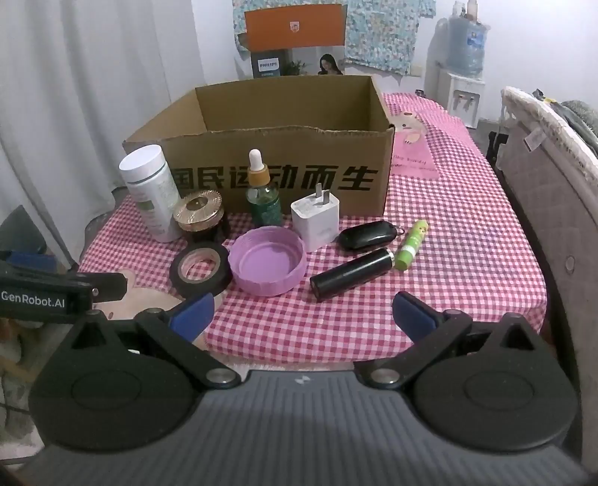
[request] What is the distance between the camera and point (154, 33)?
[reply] Around 115.3 cm.
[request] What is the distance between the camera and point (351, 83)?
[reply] Around 38.8 cm.
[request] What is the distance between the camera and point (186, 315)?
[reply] Around 10.0 cm.
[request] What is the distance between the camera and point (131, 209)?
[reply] Around 33.8 cm.
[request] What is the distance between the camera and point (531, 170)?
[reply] Around 54.8 cm.
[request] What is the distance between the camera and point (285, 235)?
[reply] Around 26.5 cm.
